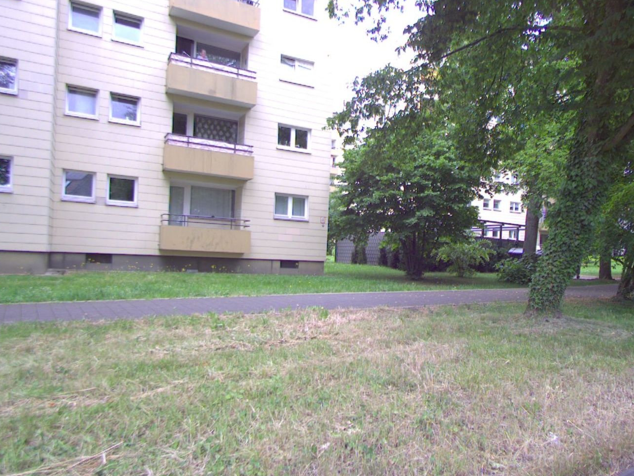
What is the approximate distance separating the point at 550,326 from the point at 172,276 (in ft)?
36.2

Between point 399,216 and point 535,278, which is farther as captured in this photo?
point 399,216

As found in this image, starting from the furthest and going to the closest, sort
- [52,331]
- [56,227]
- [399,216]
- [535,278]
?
[399,216] → [56,227] → [535,278] → [52,331]

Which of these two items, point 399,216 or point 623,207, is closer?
point 623,207

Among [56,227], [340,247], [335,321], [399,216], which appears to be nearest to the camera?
[335,321]

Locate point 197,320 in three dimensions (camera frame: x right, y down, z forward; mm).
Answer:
(-1770, 1188, 7389)

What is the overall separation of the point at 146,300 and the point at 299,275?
798cm

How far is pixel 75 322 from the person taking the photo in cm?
673

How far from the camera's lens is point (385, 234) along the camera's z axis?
22524 mm

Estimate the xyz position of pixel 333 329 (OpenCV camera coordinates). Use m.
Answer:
(0.24, 1.25, 6.90)

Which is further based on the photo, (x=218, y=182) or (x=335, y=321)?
(x=218, y=182)

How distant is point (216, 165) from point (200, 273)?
3.80 metres

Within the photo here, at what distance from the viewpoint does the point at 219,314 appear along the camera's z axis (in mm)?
7920

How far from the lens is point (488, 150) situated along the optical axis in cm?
1079

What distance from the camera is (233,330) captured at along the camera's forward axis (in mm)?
6626

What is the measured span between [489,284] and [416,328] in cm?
1060

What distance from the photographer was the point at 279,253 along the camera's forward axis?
63.2 feet

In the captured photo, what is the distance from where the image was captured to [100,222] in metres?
16.8

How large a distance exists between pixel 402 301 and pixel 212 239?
880 cm

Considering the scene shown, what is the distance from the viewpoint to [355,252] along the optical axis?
27687 millimetres

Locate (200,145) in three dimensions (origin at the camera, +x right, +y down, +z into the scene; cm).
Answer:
(-402, -309, 1747)

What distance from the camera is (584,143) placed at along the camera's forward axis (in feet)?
24.8

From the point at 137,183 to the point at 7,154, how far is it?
3796 millimetres
